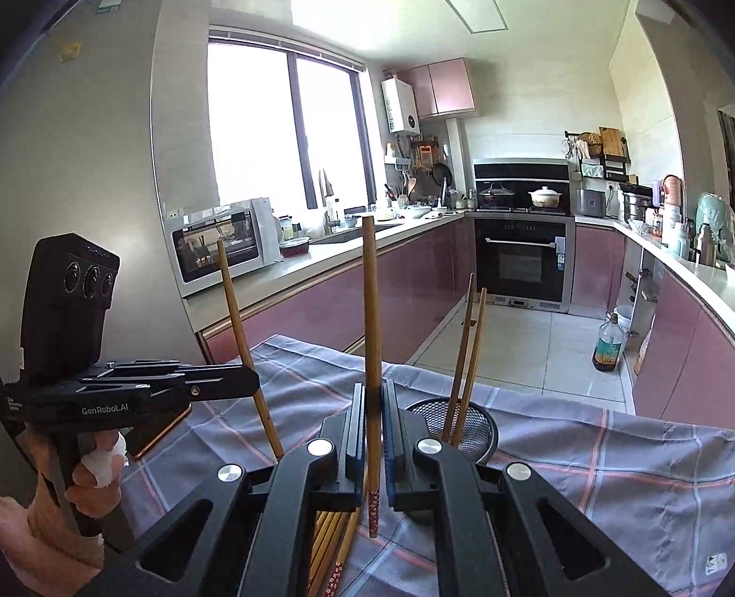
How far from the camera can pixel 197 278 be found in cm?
79.0

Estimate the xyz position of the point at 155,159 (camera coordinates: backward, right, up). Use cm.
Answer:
(-84.3, -86.0, 59.1)

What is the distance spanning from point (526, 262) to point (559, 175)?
87.4 centimetres

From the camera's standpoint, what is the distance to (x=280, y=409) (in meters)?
0.390

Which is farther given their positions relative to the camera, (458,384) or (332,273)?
(332,273)

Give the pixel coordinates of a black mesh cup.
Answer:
(482, 430)

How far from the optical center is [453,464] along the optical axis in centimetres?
6.6

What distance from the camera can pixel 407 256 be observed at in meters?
1.482

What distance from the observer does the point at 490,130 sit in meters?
2.228

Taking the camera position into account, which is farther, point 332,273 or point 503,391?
point 332,273

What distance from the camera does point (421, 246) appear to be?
1.615m

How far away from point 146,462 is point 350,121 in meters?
2.474

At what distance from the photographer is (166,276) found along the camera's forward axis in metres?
0.468

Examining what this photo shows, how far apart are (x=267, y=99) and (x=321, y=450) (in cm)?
192.7

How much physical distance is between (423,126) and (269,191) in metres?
1.864

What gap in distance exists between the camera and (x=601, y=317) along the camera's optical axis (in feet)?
5.699

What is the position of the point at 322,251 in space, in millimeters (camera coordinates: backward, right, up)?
(-1144, -182, 190)

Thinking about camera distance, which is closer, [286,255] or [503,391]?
[503,391]
